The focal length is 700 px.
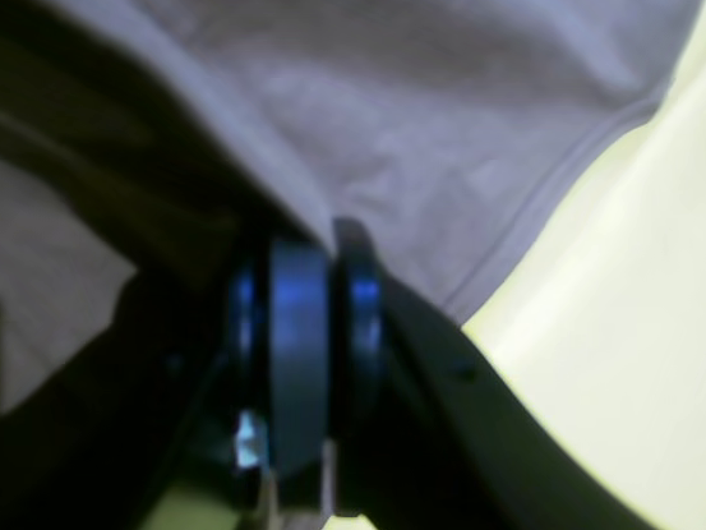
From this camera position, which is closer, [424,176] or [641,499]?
[424,176]

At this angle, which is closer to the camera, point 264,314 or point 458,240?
point 264,314

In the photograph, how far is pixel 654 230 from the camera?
26.0cm

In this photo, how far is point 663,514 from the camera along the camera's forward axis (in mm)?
296

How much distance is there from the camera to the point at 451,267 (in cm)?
18.3

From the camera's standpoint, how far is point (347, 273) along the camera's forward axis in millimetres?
96

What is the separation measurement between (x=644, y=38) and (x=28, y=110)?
0.592ft

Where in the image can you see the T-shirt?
(387,0)

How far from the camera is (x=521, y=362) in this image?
0.737 feet

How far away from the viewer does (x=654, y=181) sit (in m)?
0.255

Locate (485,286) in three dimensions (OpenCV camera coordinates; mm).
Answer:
(35, 6, 192)

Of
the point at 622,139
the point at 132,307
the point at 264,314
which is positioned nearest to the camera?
the point at 264,314

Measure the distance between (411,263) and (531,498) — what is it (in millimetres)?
114

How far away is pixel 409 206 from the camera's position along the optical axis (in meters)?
0.174

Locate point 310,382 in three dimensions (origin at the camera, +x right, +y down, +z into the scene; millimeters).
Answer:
(-6, 16, 92)

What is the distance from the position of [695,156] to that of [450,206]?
138 mm

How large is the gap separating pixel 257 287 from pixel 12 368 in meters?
0.059

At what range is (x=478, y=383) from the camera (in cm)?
8.0
